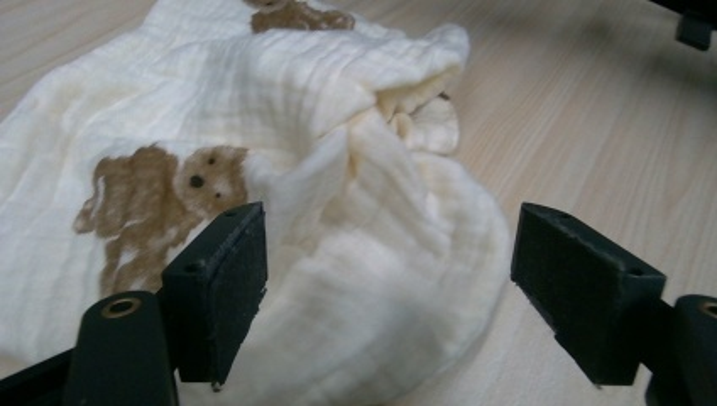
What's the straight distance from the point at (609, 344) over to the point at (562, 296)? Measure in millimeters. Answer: 13 mm
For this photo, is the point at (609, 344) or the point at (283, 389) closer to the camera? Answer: The point at (609, 344)
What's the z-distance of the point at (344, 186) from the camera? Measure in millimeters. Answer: 146 mm
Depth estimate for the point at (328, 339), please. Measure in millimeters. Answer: 131 mm
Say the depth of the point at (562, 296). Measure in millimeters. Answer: 79 mm
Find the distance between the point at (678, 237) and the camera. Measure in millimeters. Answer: 172 mm
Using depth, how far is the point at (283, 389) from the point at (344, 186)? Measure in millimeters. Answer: 75 mm
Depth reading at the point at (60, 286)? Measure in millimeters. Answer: 129 mm
